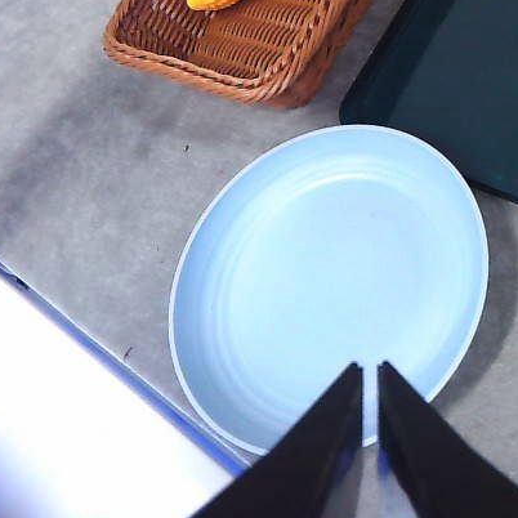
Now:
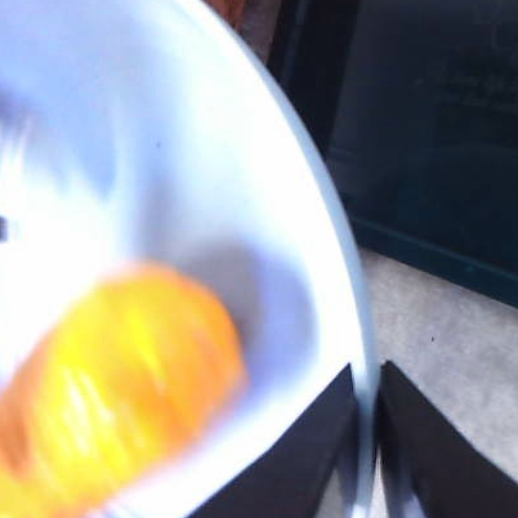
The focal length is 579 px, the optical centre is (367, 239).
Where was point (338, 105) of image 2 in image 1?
[420, 80]
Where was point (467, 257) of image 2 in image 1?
[496, 173]
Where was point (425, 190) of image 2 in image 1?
[474, 133]
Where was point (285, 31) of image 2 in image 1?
[390, 34]
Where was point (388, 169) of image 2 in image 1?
[450, 120]
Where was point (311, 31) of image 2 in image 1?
[409, 37]
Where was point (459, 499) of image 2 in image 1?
on the gripper
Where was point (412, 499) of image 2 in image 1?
on the gripper
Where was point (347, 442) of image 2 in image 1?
on the gripper
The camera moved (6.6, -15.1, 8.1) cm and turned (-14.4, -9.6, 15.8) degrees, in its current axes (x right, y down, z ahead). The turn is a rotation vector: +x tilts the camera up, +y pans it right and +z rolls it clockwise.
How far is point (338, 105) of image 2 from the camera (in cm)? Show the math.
In image 1: (420, 80)
Lens distortion: small
Without the rotation = (420, 80) rotated by (14.4, 9.6, -15.8) degrees = (457, -122)
Parallax in y = -122 − 105 = -227 px
Pixels from centre = -122 − 239 = -361 px
Depth = (focal length × move down − pixels from centre × move ahead) / parallax = (579 × (-15.1) − (-361) × 8.1) / (-227) = (-8742.9 − (-2924.1)) / (-227) = -5818.8 / (-227) = 25.6 cm
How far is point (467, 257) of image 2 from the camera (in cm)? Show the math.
In image 1: (496, 173)
Lens distortion: small
Without the rotation = (496, 173) rotated by (14.4, 9.6, -15.8) degrees = (568, -41)
Parallax in y = -41 − 257 = -298 px
Pixels from centre = -41 − 239 = -280 px
Depth = (focal length × move down − pixels from centre × move ahead) / parallax = (579 × (-15.1) − (-280) × 8.1) / (-298) = (-8742.9 − (-2268)) / (-298) = -6474.9 / (-298) = 21.7 cm
